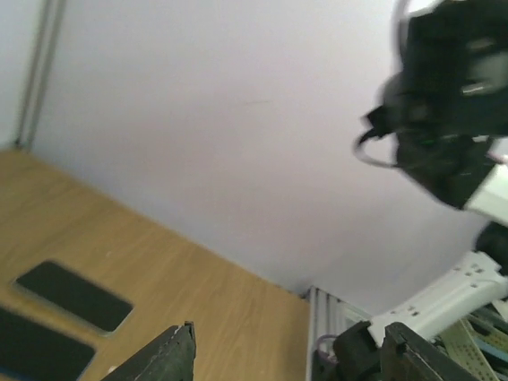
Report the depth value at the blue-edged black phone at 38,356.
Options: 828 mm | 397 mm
397 mm

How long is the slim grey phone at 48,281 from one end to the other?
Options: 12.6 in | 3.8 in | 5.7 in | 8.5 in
5.7 in

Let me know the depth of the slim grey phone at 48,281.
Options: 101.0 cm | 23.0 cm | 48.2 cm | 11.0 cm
48.2 cm

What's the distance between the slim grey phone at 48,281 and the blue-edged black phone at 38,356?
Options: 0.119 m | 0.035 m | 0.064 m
0.119 m

